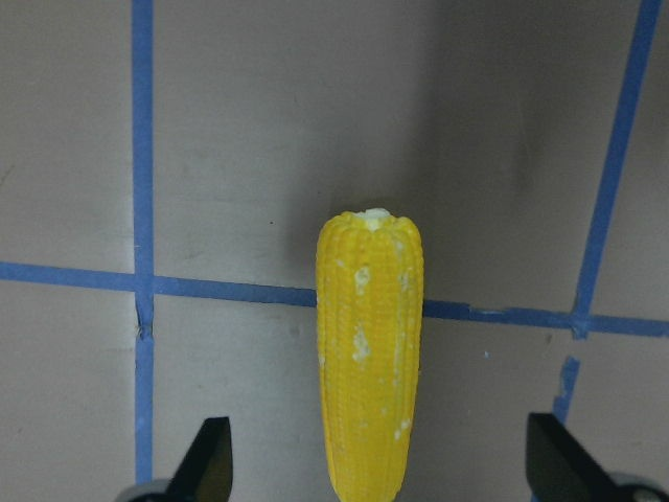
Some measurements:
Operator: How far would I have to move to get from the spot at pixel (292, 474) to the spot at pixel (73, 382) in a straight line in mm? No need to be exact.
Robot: 135mm.
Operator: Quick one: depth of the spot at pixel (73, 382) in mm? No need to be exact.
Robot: 269mm.
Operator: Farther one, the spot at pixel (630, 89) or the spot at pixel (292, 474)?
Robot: The spot at pixel (292, 474).
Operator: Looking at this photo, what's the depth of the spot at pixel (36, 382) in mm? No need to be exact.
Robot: 269mm.
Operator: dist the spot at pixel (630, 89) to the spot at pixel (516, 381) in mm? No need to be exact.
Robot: 162mm.
